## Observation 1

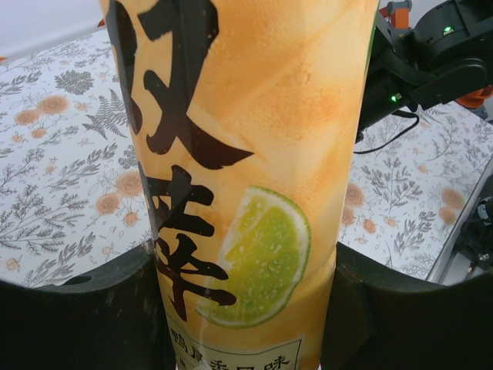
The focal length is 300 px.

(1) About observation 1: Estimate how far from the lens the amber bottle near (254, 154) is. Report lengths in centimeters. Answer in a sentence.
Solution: The camera is separated from the amber bottle near (254, 154) by 5.7 cm.
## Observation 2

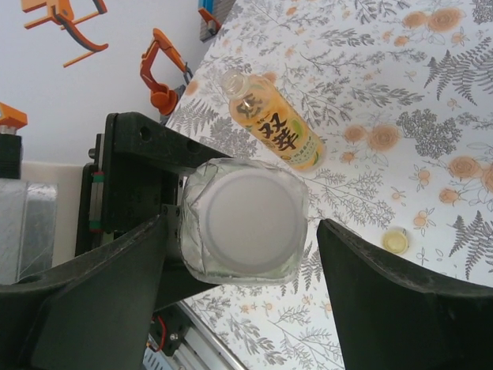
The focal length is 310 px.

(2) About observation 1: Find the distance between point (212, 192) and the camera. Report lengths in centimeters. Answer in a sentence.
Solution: The depth at point (212, 192) is 6.1 cm.
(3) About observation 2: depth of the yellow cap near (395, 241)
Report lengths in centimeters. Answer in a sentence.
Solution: The camera is separated from the yellow cap near (395, 241) by 38.6 cm.
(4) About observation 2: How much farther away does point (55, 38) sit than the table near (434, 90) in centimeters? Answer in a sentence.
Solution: Relative to the table near (434, 90), point (55, 38) is further back by 16.5 cm.
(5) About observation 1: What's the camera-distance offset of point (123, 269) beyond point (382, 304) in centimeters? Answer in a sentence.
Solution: The difference in camera distance, point (123, 269) minus point (382, 304), is 2.1 cm.
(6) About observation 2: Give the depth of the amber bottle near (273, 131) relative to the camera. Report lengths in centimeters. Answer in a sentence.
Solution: Relative to the camera, the amber bottle near (273, 131) sits at a depth of 38.0 cm.
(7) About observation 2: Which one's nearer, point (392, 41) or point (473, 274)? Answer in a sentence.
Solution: Between point (392, 41) and point (473, 274), the one more in the foreground is point (473, 274).
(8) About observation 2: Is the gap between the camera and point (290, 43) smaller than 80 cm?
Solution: Yes.
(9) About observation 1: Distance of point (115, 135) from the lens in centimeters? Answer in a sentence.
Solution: Measured from the camera, point (115, 135) is 45.7 cm away.
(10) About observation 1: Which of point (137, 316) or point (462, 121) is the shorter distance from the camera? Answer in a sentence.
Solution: Between point (137, 316) and point (462, 121), the one more in the foreground is point (137, 316).
